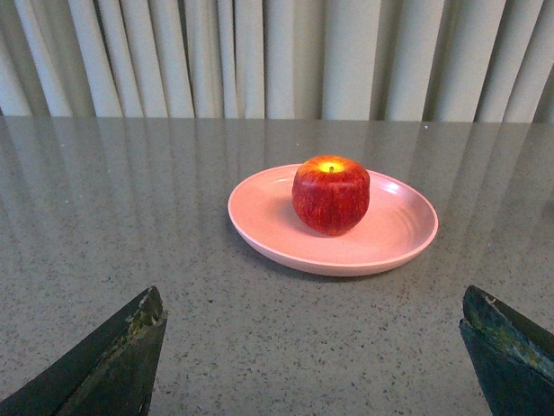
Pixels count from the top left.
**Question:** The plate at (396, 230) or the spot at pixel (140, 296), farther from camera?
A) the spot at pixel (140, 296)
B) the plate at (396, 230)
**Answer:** B)

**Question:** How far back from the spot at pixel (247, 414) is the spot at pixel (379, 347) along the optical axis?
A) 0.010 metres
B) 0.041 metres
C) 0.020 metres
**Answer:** B)

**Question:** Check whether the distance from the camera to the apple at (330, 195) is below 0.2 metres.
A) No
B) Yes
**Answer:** A)

